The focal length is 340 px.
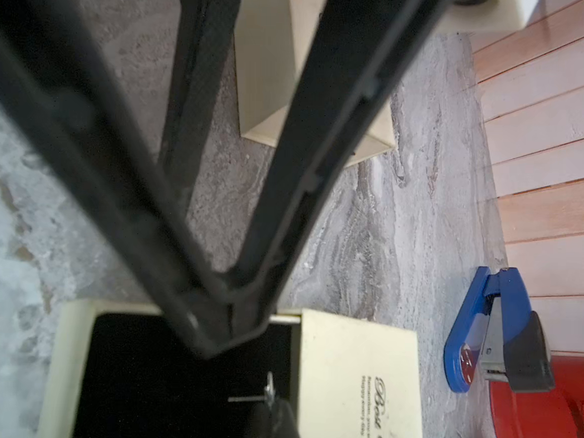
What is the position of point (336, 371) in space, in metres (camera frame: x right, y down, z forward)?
(0.014, 0.048, 0.112)

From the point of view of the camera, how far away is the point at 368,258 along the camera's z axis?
21.1 cm

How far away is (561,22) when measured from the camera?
0.518m

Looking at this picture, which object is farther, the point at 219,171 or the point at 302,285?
the point at 302,285

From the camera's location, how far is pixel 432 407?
0.233 metres

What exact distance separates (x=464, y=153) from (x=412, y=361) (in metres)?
0.329

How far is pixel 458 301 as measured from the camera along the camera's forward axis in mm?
307

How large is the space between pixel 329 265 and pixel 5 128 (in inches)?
5.58

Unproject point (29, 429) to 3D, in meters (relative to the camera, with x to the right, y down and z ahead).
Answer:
(-0.066, 0.049, 0.079)

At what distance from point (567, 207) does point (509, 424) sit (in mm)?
298

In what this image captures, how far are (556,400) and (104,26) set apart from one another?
388 millimetres

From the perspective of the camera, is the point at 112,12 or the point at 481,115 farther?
the point at 481,115

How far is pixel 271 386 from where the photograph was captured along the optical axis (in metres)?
0.097

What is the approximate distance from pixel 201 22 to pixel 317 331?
8.7 cm

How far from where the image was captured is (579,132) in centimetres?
47.6

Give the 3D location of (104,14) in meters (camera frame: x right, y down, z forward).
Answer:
(-0.066, -0.067, 0.117)

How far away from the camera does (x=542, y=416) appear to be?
290 mm

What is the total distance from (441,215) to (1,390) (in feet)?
1.049

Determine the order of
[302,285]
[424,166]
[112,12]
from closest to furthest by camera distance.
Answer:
1. [112,12]
2. [302,285]
3. [424,166]

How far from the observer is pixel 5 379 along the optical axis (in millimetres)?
78

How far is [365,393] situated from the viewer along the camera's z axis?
0.399ft

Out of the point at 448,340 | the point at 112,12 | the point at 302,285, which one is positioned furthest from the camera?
the point at 448,340

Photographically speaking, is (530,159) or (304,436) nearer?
(304,436)
